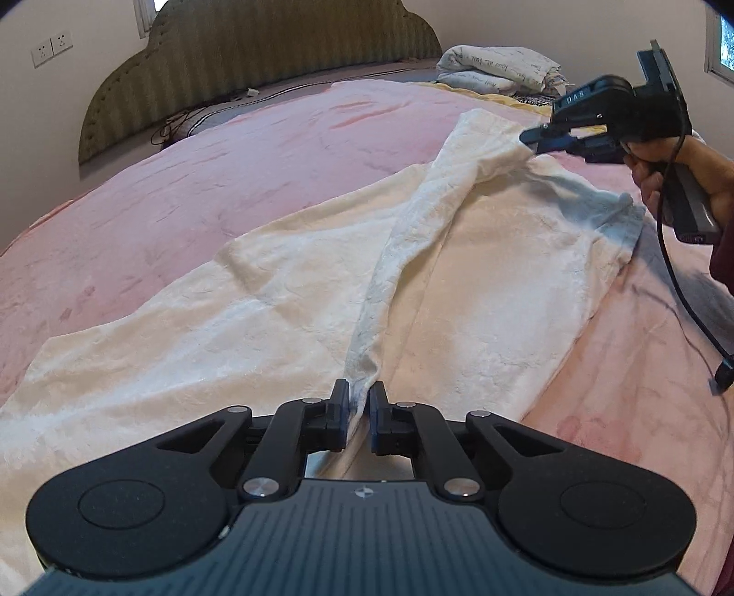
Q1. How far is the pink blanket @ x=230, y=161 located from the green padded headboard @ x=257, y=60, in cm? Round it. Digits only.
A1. 121

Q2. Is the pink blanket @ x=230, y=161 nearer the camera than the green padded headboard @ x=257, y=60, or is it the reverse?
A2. pink blanket

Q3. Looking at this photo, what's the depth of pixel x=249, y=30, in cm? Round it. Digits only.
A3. 105

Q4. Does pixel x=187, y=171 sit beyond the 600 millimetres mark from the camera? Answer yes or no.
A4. No.

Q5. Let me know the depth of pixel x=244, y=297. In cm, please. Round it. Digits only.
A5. 21

